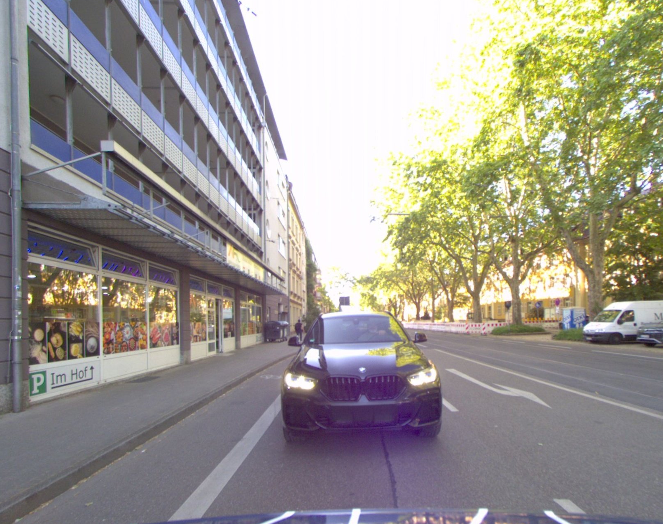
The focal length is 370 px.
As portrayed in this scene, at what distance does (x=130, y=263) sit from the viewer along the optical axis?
9.85 meters

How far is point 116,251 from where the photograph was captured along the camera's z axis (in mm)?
8876

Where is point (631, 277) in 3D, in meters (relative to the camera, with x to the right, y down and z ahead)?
(26.38, 1.36, 31.14)

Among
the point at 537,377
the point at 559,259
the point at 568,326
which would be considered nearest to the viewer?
the point at 537,377

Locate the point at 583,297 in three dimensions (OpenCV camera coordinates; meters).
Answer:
(28.81, 3.97, 40.64)

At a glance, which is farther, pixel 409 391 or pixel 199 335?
pixel 199 335

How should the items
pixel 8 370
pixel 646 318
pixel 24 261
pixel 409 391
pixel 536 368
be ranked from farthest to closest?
pixel 646 318, pixel 536 368, pixel 24 261, pixel 8 370, pixel 409 391

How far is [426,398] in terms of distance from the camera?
406 centimetres

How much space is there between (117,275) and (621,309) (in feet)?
76.8

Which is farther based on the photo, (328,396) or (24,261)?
(24,261)

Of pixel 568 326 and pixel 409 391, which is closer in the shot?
pixel 409 391

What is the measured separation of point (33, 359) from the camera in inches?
252

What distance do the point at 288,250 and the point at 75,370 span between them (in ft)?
99.9

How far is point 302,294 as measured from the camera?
49.6 metres

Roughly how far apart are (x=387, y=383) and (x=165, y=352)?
9010 millimetres

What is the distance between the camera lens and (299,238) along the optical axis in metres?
49.0

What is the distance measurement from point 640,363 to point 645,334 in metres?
7.10

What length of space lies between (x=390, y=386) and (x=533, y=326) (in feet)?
135

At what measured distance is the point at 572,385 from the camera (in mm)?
7935

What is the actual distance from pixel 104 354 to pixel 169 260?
314cm

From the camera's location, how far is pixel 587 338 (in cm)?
1984

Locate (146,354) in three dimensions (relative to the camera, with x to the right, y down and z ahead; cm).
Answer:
(-477, 246, 989)

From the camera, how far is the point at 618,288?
29487 millimetres
